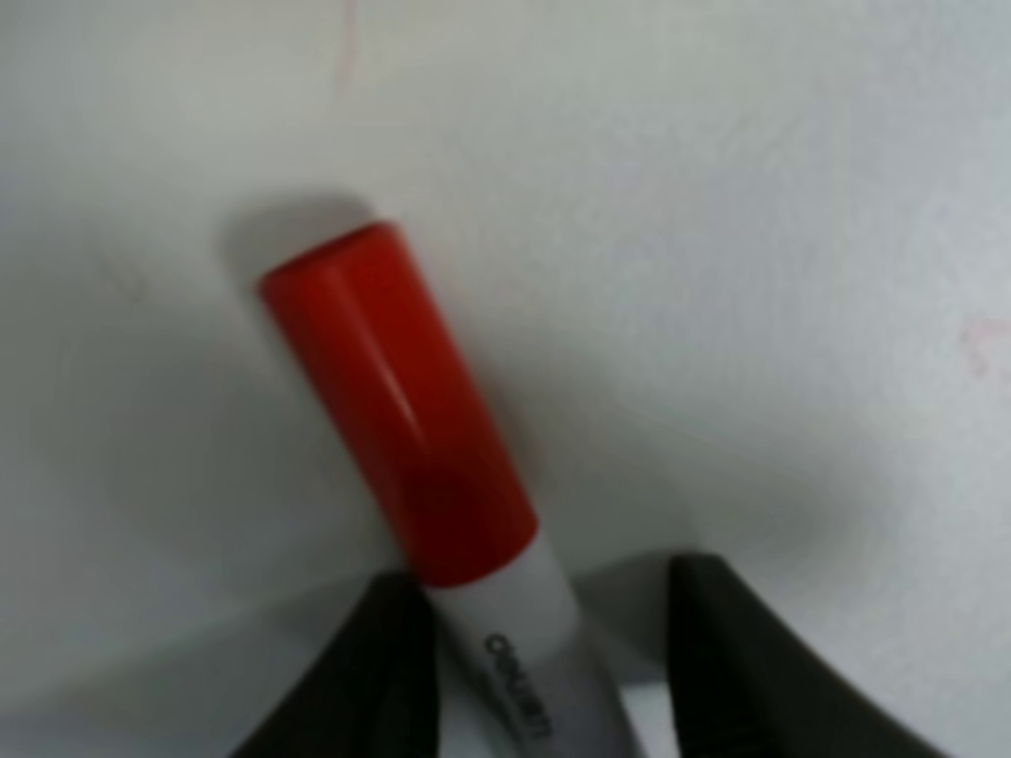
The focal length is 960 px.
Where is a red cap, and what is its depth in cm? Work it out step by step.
Pixel: (356, 315)
Edges: (346, 441), (467, 375)
Size in pixels = √((467 − 346)² + (441 − 375)²) = 138 px
Actual size ≈ 1.5 cm
Distance from the camera = focal length × actual size ÷ size in pixels = 960 × 1.5 ÷ 138 = 10.4 cm
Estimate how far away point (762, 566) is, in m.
0.121
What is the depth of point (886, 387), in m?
0.114
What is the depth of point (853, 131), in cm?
10.5
